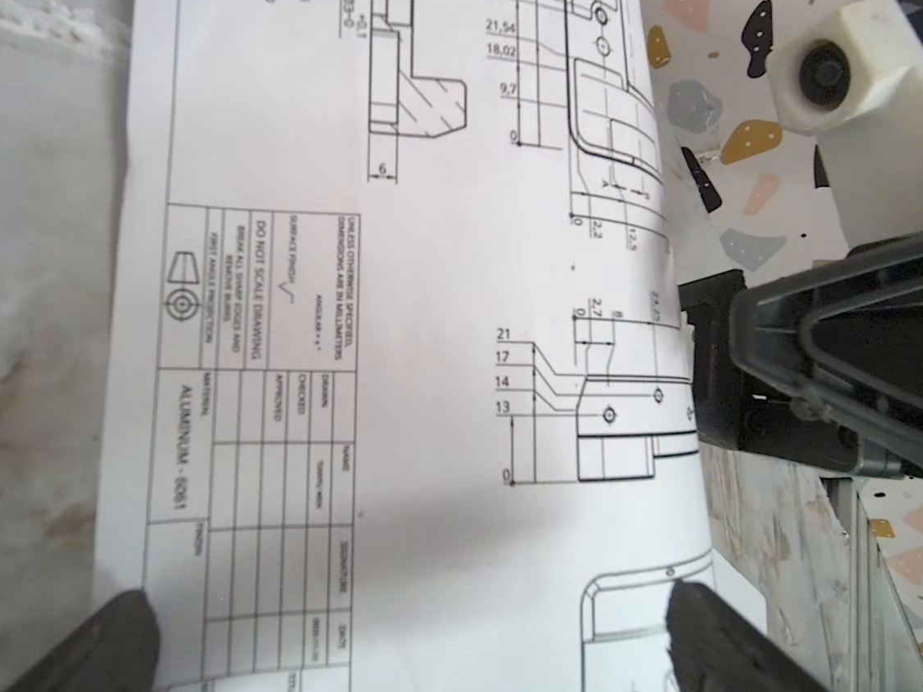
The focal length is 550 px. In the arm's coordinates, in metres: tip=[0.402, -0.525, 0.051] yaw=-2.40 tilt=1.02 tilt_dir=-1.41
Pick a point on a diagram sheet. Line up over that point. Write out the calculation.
Diagram sheet: pixel (406, 514)
Spot straight below the gripper: (322, 611)
Error right in the picture ~ 0.016 m
Error up in the picture ~ 0.017 m
Picture right, in the arm's axes = (cos(yaw), sin(yaw)) = (cos(-2.40), sin(-2.40)) = (-0.737, -0.675)
Picture up, in the arm's axes = (-sin(yaw), cos(yaw)) = (0.675, -0.737)
Move = error right * picture right + error up * picture up = 0.016 * (-0.737, -0.675) + 0.017 * (0.675, -0.737) = (0.000, -0.023) m
Goal = tip + move = (0.402, -0.525) + (0.000, -0.023) = (0.402, -0.548) m
Length of the move = sqrt(0.000**2 + (-0.023)**2) = 0.023 m
Lined up already (within 0.02 m)? 0.023 >= 0.02, so no
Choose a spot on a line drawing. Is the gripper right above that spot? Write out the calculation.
Line drawing: pixel (607, 415)
Spot straight below the gripper: (322, 611)
Error right in the picture ~ 0.063 m
Error up in the picture ~ 0.039 m
Picture right, in the arm's axes = (cos(yaw), sin(yaw)) = (cos(-2.40), sin(-2.40)) = (-0.737, -0.675)
Picture up, in the arm's axes = (-sin(yaw), cos(yaw)) = (0.675, -0.737)
Move = error right * picture right + error up * picture up = 0.063 * (-0.737, -0.675) + 0.039 * (0.675, -0.737) = (-0.020, -0.071) m
Goal = tip + move = (0.402, -0.525) + (-0.020, -0.071) = (0.382, -0.596) m
Length of the move = sqrt((-0.020)**2 + (-0.071)**2) = 0.074 m
Lined up (within 0.02 m)? 0.074 >= 0.02, so no
